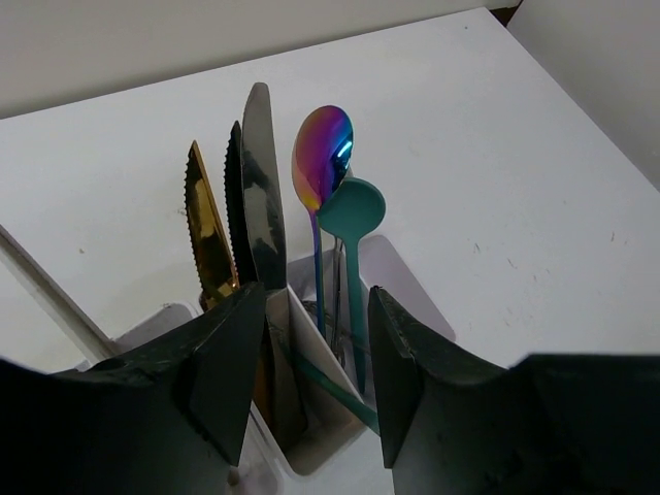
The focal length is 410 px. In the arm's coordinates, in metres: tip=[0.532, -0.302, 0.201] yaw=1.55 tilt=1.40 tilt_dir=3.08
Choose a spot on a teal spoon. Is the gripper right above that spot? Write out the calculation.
Teal spoon: at (354, 210)
Going straight down, the gripper lands at: (284, 353)
Gap right in the image ≈ 0.029 m
Gap up in the image ≈ 0.074 m
Image right, in the arm's axes = (cos(yaw), sin(yaw)) = (cos(1.55), sin(1.55)) = (0.021, 1.000)
Image up, in the arm's axes = (-sin(yaw), cos(yaw)) = (-1.000, 0.021)
Move = gap right × image right + gap up × image up = 0.029 × (0.021, 1.000) + 0.074 × (-1.000, 0.021) = (-0.073, 0.031) m
Target = tip + move = (0.532, -0.302) + (-0.073, 0.031) = (0.459, -0.271) m
Distance to move = √((-0.073)² + 0.031²) = 0.079 m
Lined up (within 0.02 m)? 0.079 ≥ 0.02, so no
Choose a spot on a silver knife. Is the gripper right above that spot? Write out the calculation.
Silver knife: at (264, 217)
Going straight down, the gripper lands at: (284, 353)
Gap right in the image ≈ -0.021 m
Gap up in the image ≈ 0.037 m
Image right, in the arm's axes = (cos(yaw), sin(yaw)) = (cos(1.55), sin(1.55)) = (0.021, 1.000)
Image up, in the arm's axes = (-sin(yaw), cos(yaw)) = (-1.000, 0.021)
Move = gap right × image right + gap up × image up = -0.021 × (0.021, 1.000) + 0.037 × (-1.000, 0.021) = (-0.037, -0.020) m
Target = tip + move = (0.532, -0.302) + (-0.037, -0.020) = (0.495, -0.322) m
Distance to move = √((-0.037)² + (-0.020)²) = 0.042 m
Lined up (within 0.02 m)? 0.042 ≥ 0.02, so no
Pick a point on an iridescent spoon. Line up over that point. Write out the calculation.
Iridescent spoon: at (324, 139)
Going straight down, the gripper lands at: (284, 353)
Gap right in the image ≈ 0.005 m
Gap up in the image ≈ 0.091 m
Image right, in the arm's axes = (cos(yaw), sin(yaw)) = (cos(1.55), sin(1.55)) = (0.021, 1.000)
Image up, in the arm's axes = (-sin(yaw), cos(yaw)) = (-1.000, 0.021)
Move = gap right × image right + gap up × image up = 0.005 × (0.021, 1.000) + 0.091 × (-1.000, 0.021) = (-0.091, 0.007) m
Target = tip + move = (0.532, -0.302) + (-0.091, 0.007) = (0.441, -0.295) m
Distance to move = √((-0.091)² + 0.007²) = 0.091 m
Already lined up (within 0.02 m)? 0.091 ≥ 0.02, so no
